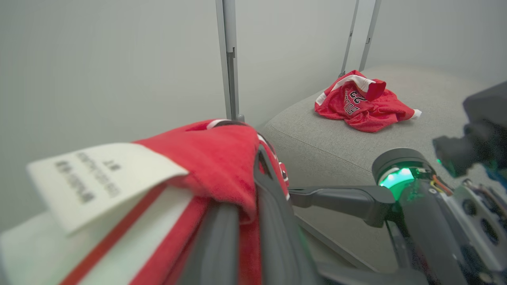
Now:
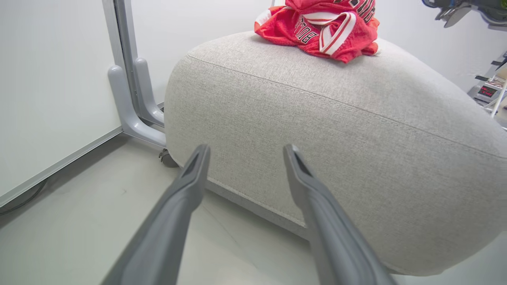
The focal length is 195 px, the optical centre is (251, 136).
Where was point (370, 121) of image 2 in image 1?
hidden
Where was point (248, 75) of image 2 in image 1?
[305, 143]
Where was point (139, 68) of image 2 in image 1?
[239, 120]
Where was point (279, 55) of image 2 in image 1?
[328, 129]
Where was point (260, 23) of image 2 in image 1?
[318, 103]
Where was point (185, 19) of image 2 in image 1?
[271, 82]
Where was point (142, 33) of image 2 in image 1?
[243, 99]
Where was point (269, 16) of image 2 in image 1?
[324, 97]
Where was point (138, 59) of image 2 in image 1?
[239, 115]
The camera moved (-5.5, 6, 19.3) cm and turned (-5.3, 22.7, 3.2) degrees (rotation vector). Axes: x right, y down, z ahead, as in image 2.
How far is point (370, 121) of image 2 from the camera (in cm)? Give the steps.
Same point in image 1: hidden, so can't triangulate
Depth by eye ~ 23.0 cm
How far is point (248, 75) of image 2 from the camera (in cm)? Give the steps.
Same point in image 1: (305, 143)
Lens distortion: small
Corrected for the turn = (305, 143) rotated by (5.3, -22.7, -3.2) degrees = (226, 124)
Shift in y = 124 - 75 = 49 px
Pixels from centre = 124 - 136 = -12 px
Depth = (focal length * move down - pixels from centre * move ahead) / shift = (195 * 6 - (-12) * 19.3) / 49 = (1170 - (-231.6)) / 49 = 1401.6 / 49 = 28.6 cm
